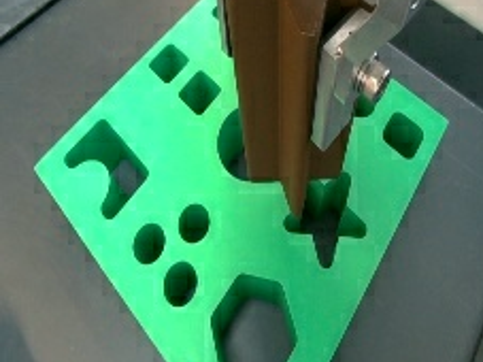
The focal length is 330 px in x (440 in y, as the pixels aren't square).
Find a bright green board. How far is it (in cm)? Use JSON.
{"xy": [167, 116], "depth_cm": 26.7}
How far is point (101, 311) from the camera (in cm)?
25.6
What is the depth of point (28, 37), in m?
0.376
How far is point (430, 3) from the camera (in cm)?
31.1
